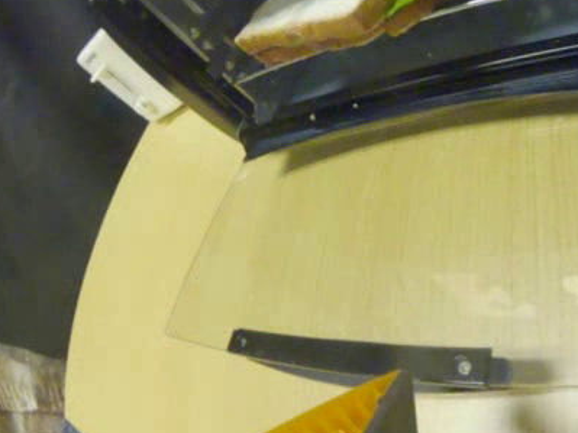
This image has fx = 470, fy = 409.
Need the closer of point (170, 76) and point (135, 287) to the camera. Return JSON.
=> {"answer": "point (170, 76)"}
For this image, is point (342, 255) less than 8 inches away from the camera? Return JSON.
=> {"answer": false}
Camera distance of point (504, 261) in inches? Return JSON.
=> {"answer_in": 8}
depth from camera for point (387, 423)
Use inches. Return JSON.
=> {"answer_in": 5}
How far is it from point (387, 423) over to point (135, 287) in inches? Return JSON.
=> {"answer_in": 16}
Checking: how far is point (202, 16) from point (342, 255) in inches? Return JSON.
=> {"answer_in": 8}
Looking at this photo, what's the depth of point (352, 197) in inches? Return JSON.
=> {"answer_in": 12}
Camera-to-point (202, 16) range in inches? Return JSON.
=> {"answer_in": 12}
